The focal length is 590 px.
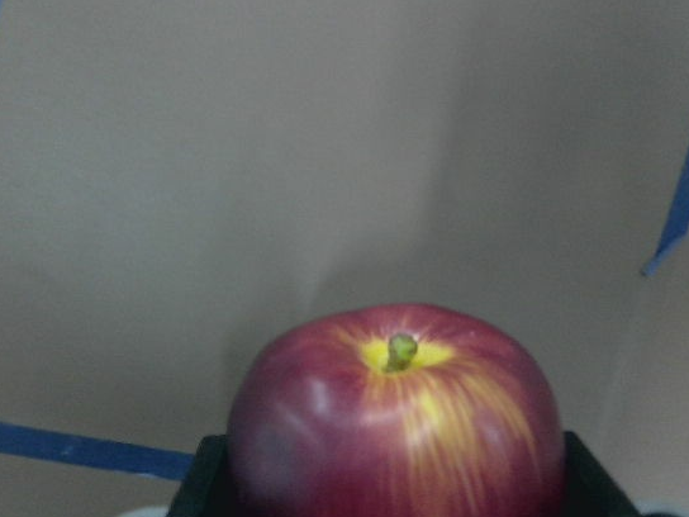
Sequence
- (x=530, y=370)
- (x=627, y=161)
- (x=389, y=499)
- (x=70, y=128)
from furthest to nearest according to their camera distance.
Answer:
1. (x=627, y=161)
2. (x=70, y=128)
3. (x=530, y=370)
4. (x=389, y=499)

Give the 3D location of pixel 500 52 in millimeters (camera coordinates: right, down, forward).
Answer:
(53, -70, 197)

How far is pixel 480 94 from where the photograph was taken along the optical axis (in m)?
0.198

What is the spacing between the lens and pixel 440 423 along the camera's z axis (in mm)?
117

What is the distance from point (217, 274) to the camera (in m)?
0.192

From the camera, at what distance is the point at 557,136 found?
8.03 inches

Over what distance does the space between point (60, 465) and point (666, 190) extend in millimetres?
230

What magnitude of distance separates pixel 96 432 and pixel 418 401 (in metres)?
0.123

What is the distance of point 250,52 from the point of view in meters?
0.184

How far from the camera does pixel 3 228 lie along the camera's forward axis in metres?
0.180

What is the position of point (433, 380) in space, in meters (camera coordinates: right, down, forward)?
(0.019, 0.026, 0.125)

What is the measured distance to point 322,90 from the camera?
0.189m

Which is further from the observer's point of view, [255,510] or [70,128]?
[70,128]

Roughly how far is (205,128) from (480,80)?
0.304 feet

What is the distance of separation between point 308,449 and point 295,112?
4.35 inches

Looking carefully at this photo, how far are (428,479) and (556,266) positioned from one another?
0.394ft

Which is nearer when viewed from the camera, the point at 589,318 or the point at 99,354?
the point at 99,354

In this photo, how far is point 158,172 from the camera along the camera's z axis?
0.606 feet

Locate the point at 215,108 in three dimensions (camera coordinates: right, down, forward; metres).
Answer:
(-0.041, -0.048, 0.185)

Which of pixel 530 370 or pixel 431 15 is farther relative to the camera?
pixel 431 15

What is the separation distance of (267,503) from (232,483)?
0.54 inches

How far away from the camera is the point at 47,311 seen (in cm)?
18.5

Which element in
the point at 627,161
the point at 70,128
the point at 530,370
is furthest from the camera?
the point at 627,161
